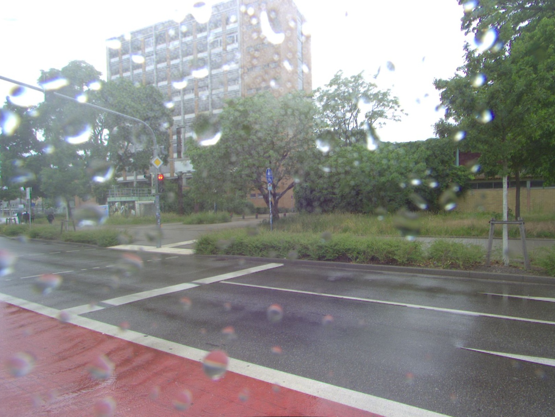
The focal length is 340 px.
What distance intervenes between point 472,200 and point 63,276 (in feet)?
84.6

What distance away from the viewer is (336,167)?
1801 cm

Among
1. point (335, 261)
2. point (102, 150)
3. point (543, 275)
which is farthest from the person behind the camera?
point (102, 150)

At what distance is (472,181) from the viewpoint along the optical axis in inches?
980

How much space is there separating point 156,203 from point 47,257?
25579mm

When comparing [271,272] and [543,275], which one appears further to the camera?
[271,272]

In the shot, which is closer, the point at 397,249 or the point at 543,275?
the point at 543,275

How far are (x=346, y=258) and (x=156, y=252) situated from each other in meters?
8.02

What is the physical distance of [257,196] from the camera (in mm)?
61464

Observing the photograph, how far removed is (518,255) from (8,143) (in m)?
56.7

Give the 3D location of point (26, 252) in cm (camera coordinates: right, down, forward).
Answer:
(-1059, 177, 1461)

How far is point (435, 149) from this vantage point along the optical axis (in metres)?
25.3

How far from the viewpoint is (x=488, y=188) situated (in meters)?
24.5

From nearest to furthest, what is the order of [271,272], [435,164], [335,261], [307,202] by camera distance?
[335,261], [271,272], [435,164], [307,202]

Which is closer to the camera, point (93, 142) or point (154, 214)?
point (154, 214)

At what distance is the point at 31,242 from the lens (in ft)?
64.3

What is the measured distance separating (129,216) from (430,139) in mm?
29337

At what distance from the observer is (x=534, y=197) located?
2331 cm

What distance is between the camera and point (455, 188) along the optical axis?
24849 mm

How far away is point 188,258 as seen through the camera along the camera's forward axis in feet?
38.3

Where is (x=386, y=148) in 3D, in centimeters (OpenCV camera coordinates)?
(759, -394, 2344)

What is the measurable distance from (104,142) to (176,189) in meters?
13.4

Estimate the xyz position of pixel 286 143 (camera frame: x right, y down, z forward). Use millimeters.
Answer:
(519, -3520, 19338)
